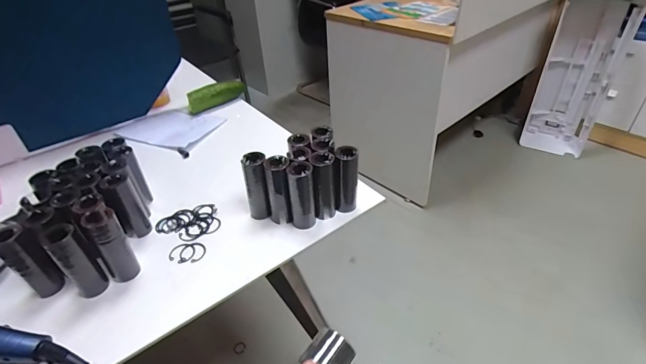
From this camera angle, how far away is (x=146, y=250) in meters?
0.539

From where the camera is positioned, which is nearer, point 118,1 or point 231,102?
point 118,1

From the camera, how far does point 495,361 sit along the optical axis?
1.049 meters

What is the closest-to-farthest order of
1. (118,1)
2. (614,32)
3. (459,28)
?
(118,1)
(459,28)
(614,32)

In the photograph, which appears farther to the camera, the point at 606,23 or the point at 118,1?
the point at 606,23

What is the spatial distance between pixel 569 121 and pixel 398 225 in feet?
3.483

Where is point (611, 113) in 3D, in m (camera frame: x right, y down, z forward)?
(1.368, -0.323, 1.735)

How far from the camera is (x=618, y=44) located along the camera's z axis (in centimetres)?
156.2

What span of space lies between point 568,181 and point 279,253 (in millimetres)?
1691

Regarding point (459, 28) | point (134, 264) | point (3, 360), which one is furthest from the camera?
point (459, 28)

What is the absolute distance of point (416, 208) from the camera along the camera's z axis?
1.629 metres

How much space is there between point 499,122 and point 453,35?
41.70 inches

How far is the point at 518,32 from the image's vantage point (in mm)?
1492

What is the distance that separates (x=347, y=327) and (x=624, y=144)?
1.539m

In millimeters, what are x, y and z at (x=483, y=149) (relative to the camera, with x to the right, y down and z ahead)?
(843, -171, 1921)

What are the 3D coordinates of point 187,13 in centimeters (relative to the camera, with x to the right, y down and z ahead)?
(-85.5, -106.7, 231.9)

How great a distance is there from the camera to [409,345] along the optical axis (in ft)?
3.677

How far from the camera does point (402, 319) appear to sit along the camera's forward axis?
118.1cm

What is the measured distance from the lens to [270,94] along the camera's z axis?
251.6 cm

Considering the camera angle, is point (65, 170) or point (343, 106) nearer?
point (65, 170)

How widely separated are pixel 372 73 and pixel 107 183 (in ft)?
4.033

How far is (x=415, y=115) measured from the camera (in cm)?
151.2

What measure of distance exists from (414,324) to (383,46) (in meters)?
1.006
